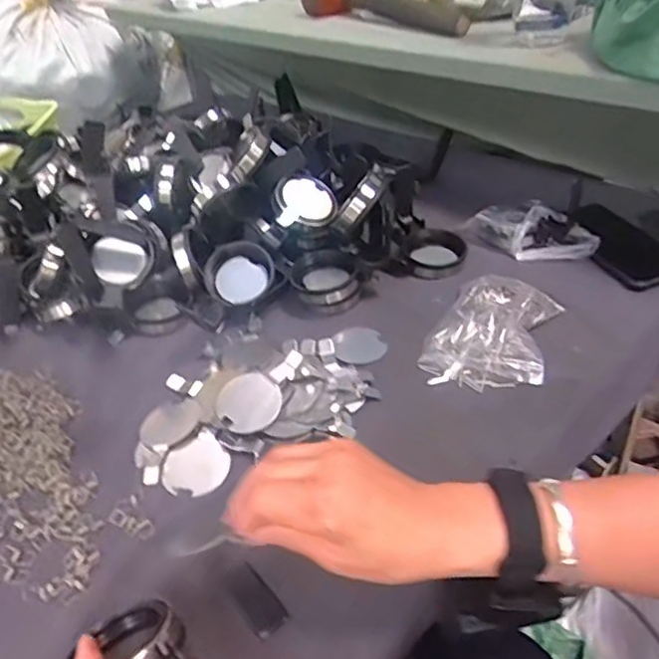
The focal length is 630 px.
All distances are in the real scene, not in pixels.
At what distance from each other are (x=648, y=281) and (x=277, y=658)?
50.7cm

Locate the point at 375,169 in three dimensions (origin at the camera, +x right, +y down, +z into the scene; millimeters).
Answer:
(61, -209, 823)

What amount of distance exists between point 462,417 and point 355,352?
0.470 ft

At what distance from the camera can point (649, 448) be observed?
41.39 inches

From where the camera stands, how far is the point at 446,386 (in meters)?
0.56

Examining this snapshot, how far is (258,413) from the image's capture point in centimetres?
52.7

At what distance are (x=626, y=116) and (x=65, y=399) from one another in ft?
1.98

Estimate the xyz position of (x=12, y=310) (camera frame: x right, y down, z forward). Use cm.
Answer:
(-33.2, -2.0, 65.7)

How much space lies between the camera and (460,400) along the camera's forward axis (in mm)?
550

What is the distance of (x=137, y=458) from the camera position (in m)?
0.52

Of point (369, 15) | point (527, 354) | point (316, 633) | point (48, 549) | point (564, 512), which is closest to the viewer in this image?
point (564, 512)

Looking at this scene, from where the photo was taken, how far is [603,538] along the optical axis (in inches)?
13.43

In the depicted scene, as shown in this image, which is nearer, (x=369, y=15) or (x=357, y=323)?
(x=357, y=323)

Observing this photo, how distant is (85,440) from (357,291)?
296 millimetres

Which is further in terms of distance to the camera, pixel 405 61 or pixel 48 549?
pixel 405 61

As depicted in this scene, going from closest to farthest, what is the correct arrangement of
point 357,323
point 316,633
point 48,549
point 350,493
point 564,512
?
point 350,493 < point 564,512 < point 316,633 < point 48,549 < point 357,323

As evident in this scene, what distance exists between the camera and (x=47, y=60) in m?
1.13

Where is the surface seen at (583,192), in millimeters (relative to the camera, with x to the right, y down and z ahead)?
(352, -189, 870)

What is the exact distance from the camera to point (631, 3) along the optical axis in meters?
0.61

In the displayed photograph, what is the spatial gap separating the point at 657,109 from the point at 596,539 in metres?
0.44

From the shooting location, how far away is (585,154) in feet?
2.54

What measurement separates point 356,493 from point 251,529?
0.07 meters

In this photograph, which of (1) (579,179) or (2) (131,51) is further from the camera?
(2) (131,51)
